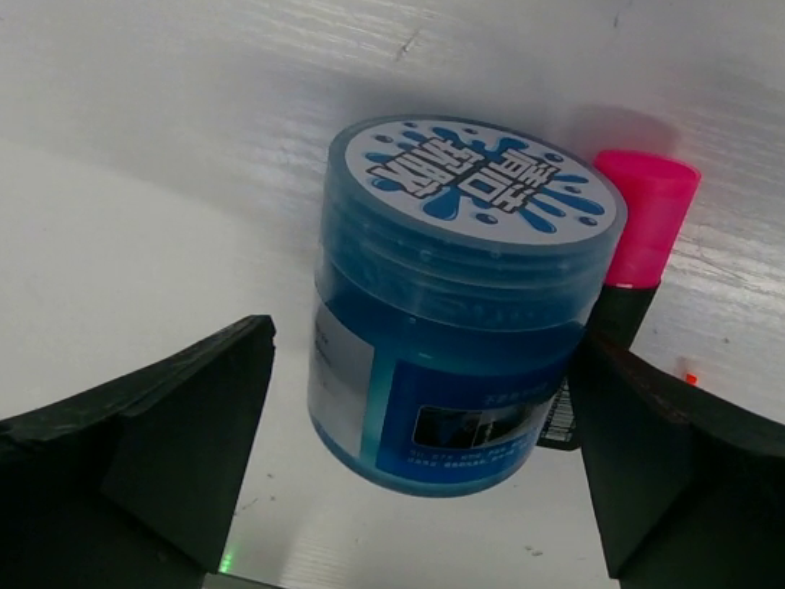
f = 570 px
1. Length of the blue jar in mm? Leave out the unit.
90
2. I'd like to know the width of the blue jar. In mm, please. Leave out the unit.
56
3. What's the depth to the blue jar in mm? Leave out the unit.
99
